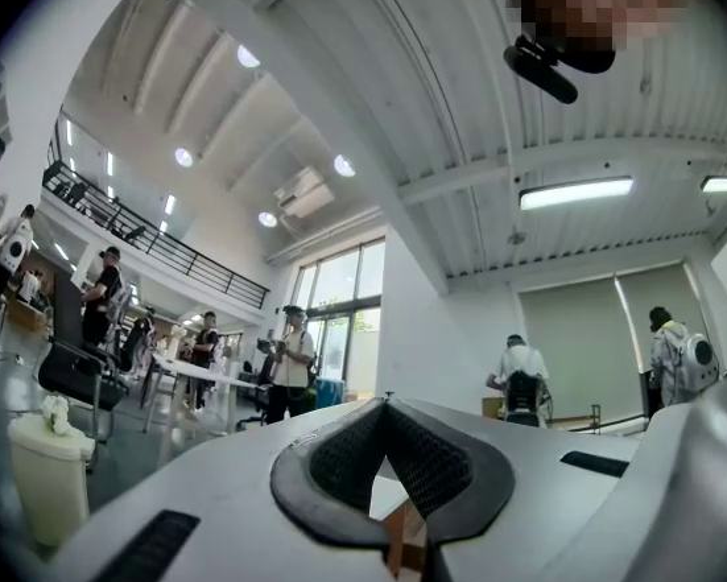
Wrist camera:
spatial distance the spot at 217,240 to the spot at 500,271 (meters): 6.9
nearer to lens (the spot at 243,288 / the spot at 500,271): spot at 500,271
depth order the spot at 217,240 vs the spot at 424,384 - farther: spot at 217,240
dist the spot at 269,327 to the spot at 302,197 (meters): 3.7
